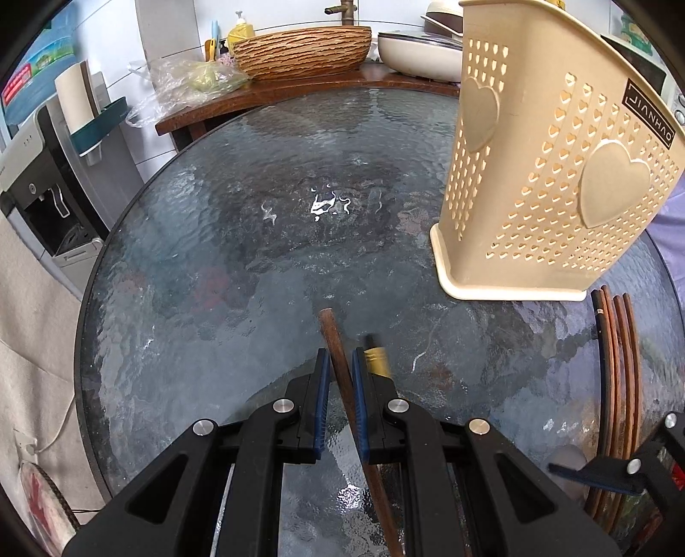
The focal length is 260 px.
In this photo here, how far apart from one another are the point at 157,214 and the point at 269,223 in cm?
14.1

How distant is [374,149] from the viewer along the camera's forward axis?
254 mm

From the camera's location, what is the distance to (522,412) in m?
0.107

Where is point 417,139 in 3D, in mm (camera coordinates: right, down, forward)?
(91, -180, 272)

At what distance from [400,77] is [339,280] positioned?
0.650 metres

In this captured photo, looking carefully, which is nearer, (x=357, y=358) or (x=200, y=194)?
(x=357, y=358)

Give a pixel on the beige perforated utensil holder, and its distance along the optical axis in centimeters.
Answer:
[552,172], 6.8 centimeters

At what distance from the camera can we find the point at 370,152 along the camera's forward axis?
0.823 ft

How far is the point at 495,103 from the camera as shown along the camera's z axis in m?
0.065

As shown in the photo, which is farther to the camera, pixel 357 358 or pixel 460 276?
pixel 460 276

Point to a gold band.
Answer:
[377, 358]

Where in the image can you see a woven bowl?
[302, 52]

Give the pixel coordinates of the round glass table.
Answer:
(193, 257)

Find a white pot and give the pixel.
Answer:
(420, 54)

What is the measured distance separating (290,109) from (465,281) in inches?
15.56

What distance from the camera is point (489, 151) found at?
8.1 cm

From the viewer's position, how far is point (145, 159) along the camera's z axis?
56.9 cm

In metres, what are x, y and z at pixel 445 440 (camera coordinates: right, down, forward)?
(0.031, 0.046, 0.065)

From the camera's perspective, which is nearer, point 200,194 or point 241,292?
point 241,292

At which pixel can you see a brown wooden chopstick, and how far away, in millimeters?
(336, 339), 136 millimeters

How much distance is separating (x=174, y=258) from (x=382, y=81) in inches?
22.87

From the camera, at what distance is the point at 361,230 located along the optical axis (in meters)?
0.184

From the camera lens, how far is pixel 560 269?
0.386 feet
